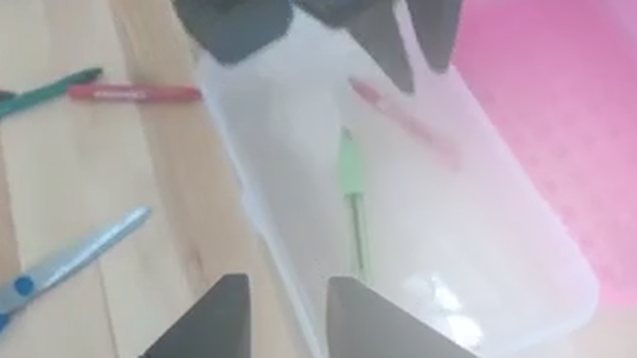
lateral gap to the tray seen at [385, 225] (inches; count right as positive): 2.9
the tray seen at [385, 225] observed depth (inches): 13.8
